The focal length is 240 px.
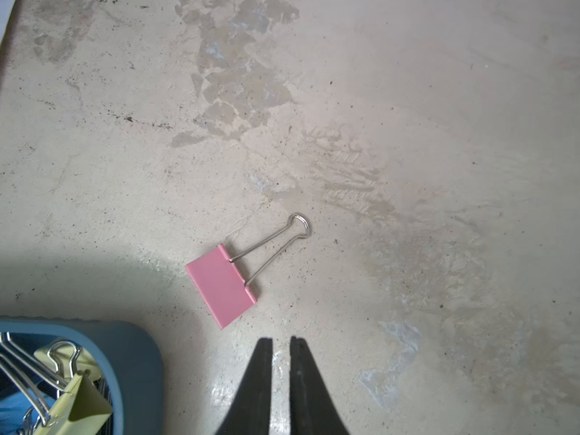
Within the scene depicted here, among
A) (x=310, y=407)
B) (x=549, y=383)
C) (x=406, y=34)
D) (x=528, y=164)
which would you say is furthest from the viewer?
(x=406, y=34)

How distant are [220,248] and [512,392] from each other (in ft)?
0.757

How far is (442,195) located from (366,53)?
138 mm

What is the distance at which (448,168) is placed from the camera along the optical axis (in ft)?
0.681

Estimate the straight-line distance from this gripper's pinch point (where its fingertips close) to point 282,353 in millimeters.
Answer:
102

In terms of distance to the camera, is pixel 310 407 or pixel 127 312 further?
pixel 127 312

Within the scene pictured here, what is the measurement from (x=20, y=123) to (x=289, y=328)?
1.039ft

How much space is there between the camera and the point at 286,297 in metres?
0.193

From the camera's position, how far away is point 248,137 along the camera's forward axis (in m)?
0.218

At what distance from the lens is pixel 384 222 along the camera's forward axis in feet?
0.661

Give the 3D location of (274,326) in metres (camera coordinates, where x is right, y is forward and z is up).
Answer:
(-0.013, 0.190, -0.079)

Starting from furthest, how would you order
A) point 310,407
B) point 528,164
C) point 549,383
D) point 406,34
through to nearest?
point 406,34 > point 528,164 > point 549,383 > point 310,407

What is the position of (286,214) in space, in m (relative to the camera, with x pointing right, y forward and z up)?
(-0.003, 0.205, 0.002)

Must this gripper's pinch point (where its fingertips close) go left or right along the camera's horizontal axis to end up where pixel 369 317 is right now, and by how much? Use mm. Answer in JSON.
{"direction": "right", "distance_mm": 63}

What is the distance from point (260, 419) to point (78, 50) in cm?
34.7

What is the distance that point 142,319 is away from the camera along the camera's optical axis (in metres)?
0.194

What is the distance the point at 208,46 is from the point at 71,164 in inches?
6.57

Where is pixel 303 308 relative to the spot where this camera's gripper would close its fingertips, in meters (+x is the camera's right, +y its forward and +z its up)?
(0.013, 0.096, -0.016)

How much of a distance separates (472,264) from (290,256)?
0.459 ft

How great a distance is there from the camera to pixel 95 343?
0.437 feet

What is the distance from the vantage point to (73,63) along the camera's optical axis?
0.786ft

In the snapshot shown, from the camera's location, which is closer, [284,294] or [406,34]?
[284,294]

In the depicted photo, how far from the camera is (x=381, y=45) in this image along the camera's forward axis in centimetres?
22.9

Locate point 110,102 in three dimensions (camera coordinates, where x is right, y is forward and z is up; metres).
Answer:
(-0.175, 0.230, 0.105)

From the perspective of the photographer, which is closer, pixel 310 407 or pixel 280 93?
pixel 310 407

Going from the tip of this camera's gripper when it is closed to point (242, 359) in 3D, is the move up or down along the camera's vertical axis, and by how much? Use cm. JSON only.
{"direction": "down", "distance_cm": 5.1}

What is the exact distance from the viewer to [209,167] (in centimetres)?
21.5
